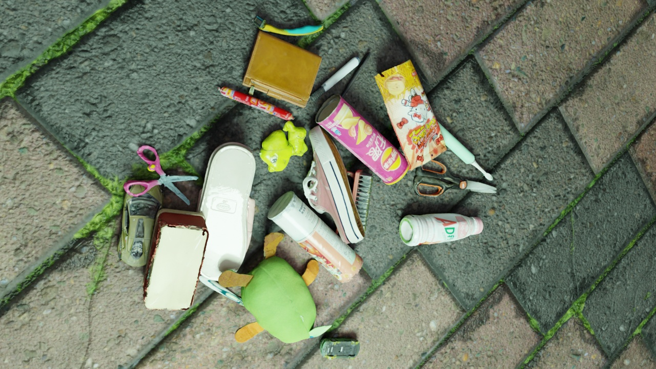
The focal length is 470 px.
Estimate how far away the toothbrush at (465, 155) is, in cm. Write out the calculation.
Edges: (440, 131), (492, 180)
Real span across the view ≈ 16.2 cm
Apparent span = √((492 − 440)² + (180 − 131)²) = 71 px
Distance = focal length × real span ÷ apparent span = 470 × 16.2 ÷ 71 = 107.2 cm
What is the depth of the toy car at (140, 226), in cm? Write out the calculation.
Edges: (151, 189), (140, 266)
Real span across the view ≈ 14.1 cm
Apparent span = √((151 − 140)² + (266 − 189)²) = 78 px
Distance = focal length × real span ÷ apparent span = 470 × 14.1 ÷ 78 = 85.0 cm
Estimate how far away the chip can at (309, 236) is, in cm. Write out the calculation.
Edges: (276, 200), (354, 275)
Real span across the view ≈ 22.0 cm
Apparent span = √((354 − 276)² + (275 − 200)²) = 108 px
Distance = focal length × real span ÷ apparent span = 470 × 22.0 ÷ 108 = 95.7 cm
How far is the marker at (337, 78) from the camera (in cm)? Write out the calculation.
Edges: (311, 98), (358, 57)
Real span across the view ≈ 12.5 cm
Apparent span = √((358 − 311)² + (98 − 57)²) = 62 px
Distance = focal length × real span ÷ apparent span = 470 × 12.5 ÷ 62 = 94.8 cm
